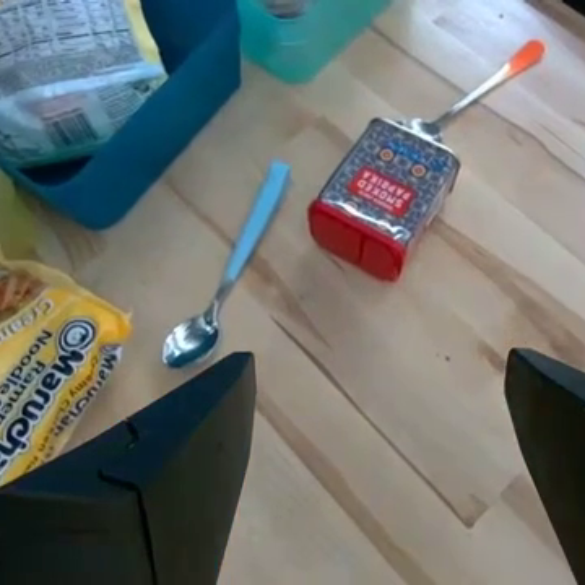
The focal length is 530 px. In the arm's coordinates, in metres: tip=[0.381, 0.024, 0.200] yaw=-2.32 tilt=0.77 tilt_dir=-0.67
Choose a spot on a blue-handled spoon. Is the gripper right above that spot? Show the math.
Blue-handled spoon: at (231, 267)
Going straight down, the gripper lands at: (390, 466)
Offset right in the picture ≈ -0.100 m
Offset up in the picture ≈ 0.125 m
Picture right, in the arm's axes = (cos(yaw), sin(yaw)) = (cos(-2.32), sin(-2.32)) = (-0.681, -0.732)
Picture up, in the arm's axes = (-sin(yaw), cos(yaw)) = (0.732, -0.681)
Move = offset right × picture right + offset up × picture up = -0.100 × (-0.681, -0.732) + 0.125 × (0.732, -0.681) = (0.160, -0.012) m
Goal = tip + move = (0.381, 0.024) + (0.160, -0.012) = (0.541, 0.012) m
Distance to move = √(0.160² + (-0.012)²) = 0.160 m
Lined up (within 0.02 m)? 0.160 ≥ 0.02, so no
